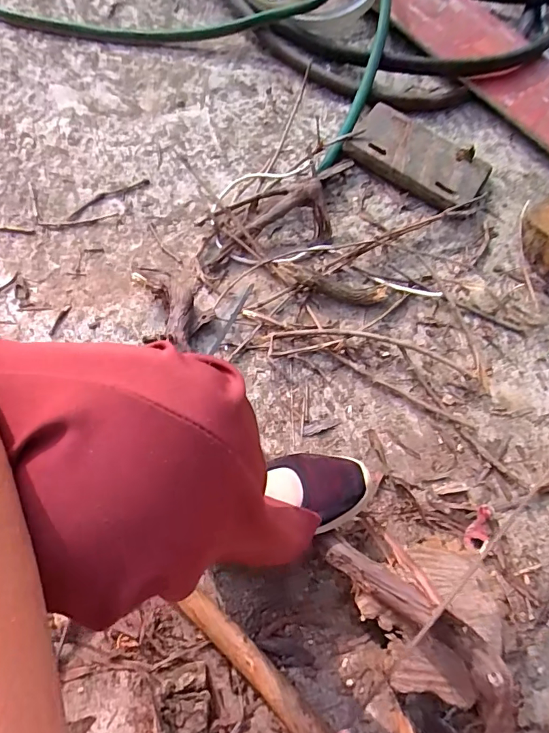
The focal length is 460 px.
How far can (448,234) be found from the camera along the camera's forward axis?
32.22 inches

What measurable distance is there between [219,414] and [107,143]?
0.842 m

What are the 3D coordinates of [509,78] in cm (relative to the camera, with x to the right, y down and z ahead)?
(47.0, -57.7, 92.3)

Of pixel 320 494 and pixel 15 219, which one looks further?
pixel 15 219

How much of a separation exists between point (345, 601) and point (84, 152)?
0.833 meters

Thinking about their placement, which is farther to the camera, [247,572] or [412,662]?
[247,572]

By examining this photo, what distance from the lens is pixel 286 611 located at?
1.896ft

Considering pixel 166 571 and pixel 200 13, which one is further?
pixel 200 13

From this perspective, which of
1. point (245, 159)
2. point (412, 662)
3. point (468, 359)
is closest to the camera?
point (412, 662)

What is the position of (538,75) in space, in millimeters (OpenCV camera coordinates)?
(531, -584, 927)

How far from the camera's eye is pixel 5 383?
143 millimetres

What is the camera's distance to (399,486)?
0.639m

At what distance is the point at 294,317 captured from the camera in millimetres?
723

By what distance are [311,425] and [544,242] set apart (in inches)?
19.12

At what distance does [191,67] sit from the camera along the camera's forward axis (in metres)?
0.910

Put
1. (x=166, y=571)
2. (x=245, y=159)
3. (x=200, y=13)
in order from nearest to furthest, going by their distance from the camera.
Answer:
(x=166, y=571)
(x=245, y=159)
(x=200, y=13)

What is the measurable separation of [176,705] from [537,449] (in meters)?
0.580

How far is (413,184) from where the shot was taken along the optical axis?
2.682 ft

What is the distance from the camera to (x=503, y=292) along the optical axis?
77.2 centimetres

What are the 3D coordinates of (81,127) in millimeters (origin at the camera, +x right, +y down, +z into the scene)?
(-347, -429, 828)

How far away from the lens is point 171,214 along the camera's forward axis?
0.789 meters

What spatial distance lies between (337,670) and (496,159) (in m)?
0.904

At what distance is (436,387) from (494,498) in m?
0.174
